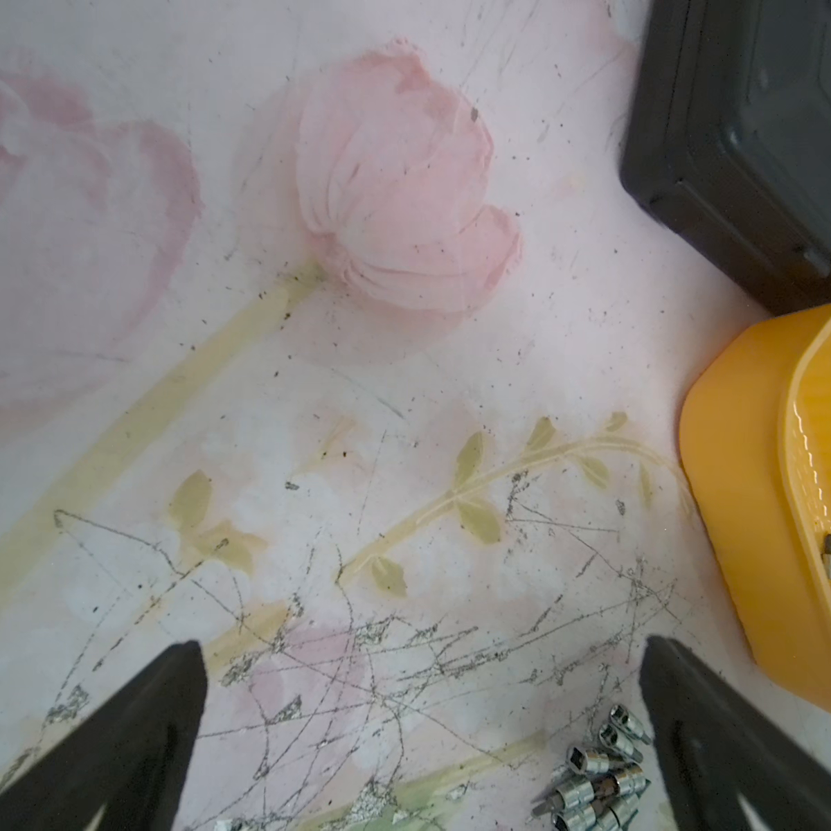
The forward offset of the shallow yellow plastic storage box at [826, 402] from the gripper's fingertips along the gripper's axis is 9.3 inches.
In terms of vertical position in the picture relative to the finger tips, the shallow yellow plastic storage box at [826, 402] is further up.
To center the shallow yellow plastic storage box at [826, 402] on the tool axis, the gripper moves 11.4 inches to the right and 2.4 inches down.
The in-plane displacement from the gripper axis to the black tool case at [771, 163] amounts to 6.7 inches to the right and 3.3 inches up.
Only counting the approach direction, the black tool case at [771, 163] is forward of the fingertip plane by 7.6 inches.
